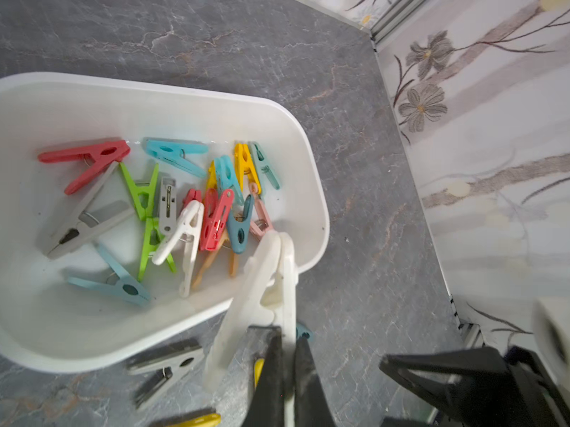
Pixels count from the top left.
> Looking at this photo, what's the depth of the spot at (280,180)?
11.2 inches
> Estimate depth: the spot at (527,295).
19.9 inches
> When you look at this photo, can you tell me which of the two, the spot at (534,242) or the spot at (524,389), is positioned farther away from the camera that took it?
the spot at (534,242)
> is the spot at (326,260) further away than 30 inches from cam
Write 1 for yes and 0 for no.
0
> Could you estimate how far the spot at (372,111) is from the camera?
19.2 inches
